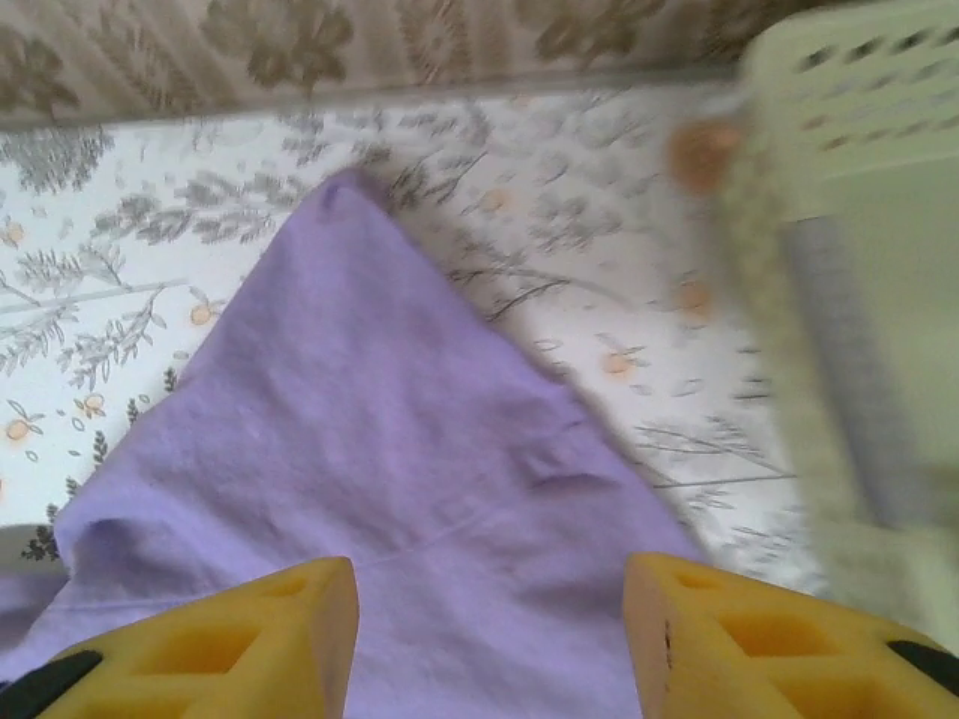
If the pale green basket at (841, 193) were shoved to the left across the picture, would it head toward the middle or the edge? the middle
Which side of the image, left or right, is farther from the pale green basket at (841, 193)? left
